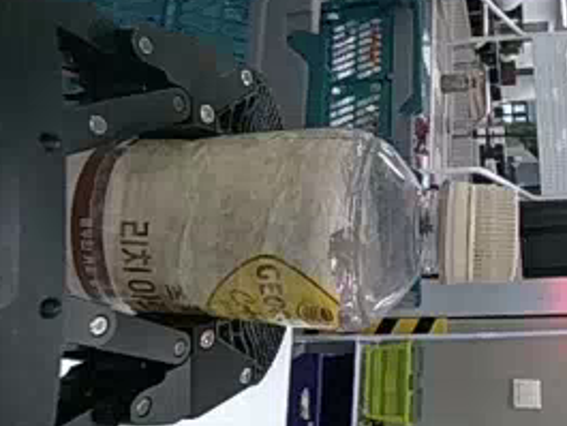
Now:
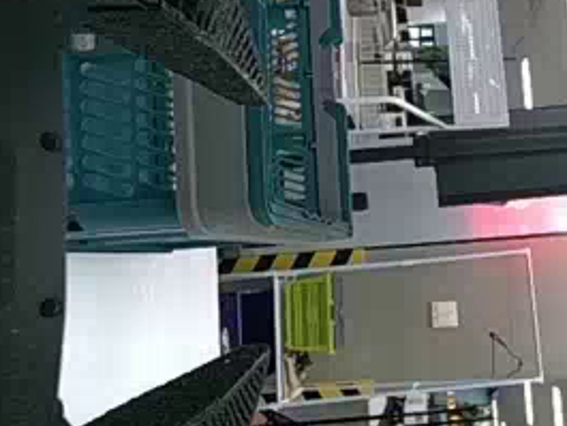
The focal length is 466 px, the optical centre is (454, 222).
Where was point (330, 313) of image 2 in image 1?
[409, 383]
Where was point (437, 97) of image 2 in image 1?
[527, 169]
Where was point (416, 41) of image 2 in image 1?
[509, 117]
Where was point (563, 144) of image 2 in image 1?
out of view
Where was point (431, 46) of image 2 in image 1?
[523, 121]
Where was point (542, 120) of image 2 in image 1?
out of view
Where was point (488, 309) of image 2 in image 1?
out of view
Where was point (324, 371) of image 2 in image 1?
out of view
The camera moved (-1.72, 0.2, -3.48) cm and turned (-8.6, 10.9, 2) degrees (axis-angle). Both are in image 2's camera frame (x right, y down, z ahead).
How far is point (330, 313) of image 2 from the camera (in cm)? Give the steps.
Same point in image 1: (409, 383)
Lens distortion: small
Corrected for the turn = (409, 383) rotated by (8.6, -10.9, -2) degrees = (325, 315)
Parallax in x = 325 - 330 = -5 px, too small to triangulate
Depth by eye ~ 198.2 cm
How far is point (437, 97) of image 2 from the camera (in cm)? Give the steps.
Same point in image 1: (527, 169)
Lens distortion: small
Corrected for the turn = (527, 169) rotated by (8.6, -10.9, -2) degrees = (435, 96)
Parallax in x = 435 - 437 = -2 px, too small to triangulate
Depth by eye ~ 894.0 cm
